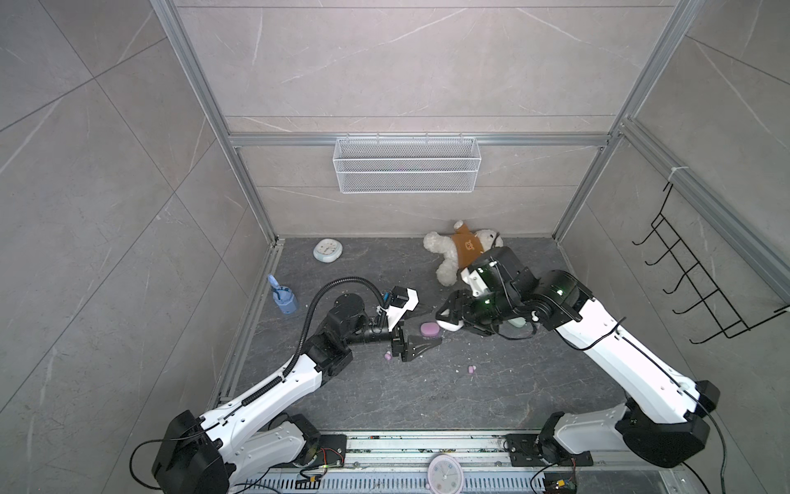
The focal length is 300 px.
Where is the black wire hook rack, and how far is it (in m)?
(732, 326), 0.590 m
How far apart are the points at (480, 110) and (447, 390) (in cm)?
81.7
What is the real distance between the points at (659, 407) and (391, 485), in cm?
58.8
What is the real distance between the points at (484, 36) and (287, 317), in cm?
97.7
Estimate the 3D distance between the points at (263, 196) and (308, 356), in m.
0.783
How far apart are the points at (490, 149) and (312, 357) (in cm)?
84.0
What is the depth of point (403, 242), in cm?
121.5
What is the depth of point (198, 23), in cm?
72.4
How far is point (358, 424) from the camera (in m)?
0.795
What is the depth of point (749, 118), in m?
0.581
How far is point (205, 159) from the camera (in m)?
0.847
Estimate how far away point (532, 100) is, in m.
0.866
